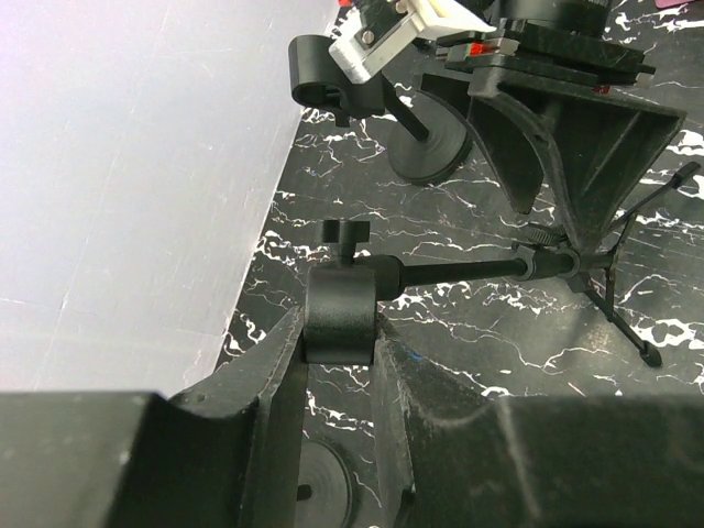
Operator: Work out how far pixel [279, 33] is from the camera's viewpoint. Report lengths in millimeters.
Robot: Somewhere near 629 mm.
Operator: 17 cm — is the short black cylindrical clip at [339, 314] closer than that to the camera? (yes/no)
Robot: yes
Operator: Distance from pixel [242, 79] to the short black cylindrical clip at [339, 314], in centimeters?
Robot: About 56.6 cm, straight-line.
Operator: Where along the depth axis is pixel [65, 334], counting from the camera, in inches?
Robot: Pixel [65, 334] sits about 19.9 in away.
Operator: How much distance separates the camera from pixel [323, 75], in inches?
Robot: Maybe 13.0 in.
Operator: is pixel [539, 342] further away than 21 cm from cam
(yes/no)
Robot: yes
